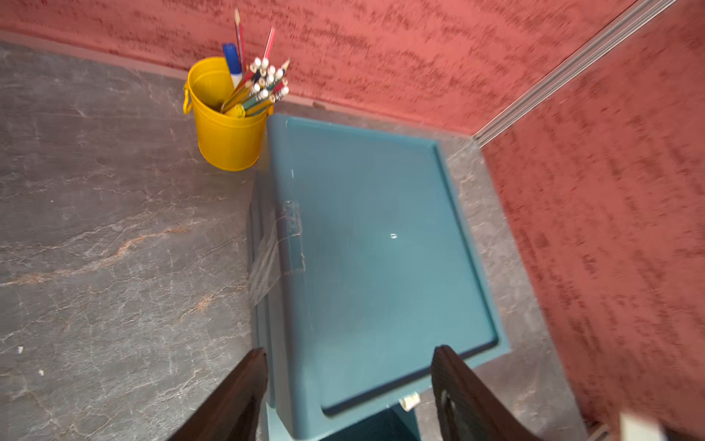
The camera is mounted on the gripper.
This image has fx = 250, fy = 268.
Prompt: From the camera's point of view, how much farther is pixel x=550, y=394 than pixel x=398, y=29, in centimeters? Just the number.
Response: 7.3

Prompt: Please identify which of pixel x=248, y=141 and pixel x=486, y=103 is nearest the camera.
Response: pixel x=248, y=141

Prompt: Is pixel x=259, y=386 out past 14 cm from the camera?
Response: No

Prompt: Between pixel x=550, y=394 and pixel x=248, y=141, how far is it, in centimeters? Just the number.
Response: 74.7

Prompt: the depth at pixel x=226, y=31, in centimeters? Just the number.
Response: 40.1

